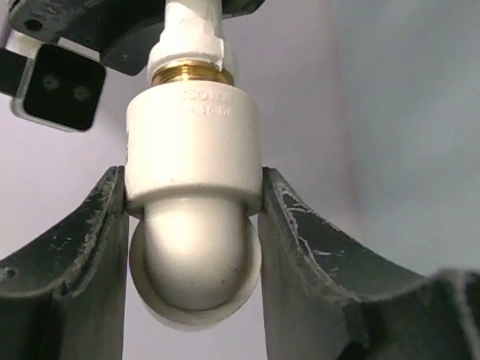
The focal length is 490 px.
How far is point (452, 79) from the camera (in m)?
0.599
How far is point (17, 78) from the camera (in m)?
0.261
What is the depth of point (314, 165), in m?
0.826
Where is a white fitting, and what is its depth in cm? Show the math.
Pixel: (191, 118)
Edges: (193, 81), (193, 327)
Size in the image = 327 - 81 = 246 px
Actual size ≈ 6.1 cm
Depth = focal length × actual size / size in the image = 490 × 6.1 / 246 = 12.2 cm
